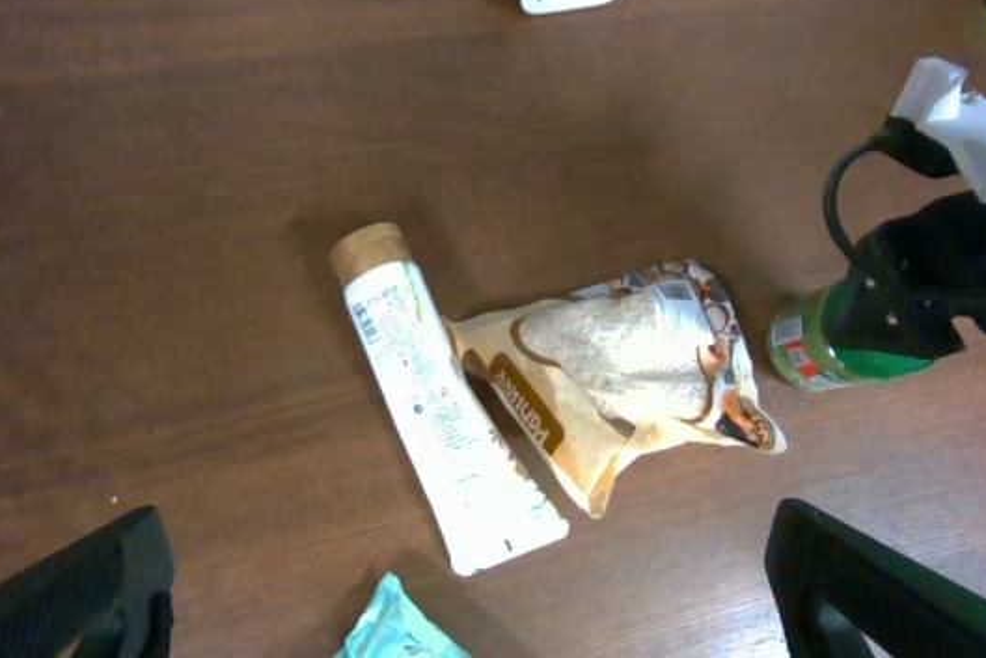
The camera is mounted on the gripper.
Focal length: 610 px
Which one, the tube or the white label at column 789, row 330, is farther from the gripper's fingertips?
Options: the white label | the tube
the white label
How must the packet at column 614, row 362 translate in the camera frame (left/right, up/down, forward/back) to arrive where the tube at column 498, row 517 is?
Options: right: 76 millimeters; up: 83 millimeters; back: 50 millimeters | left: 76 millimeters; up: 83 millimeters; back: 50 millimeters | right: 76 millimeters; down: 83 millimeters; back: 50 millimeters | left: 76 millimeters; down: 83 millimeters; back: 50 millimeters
left: 76 millimeters; down: 83 millimeters; back: 50 millimeters
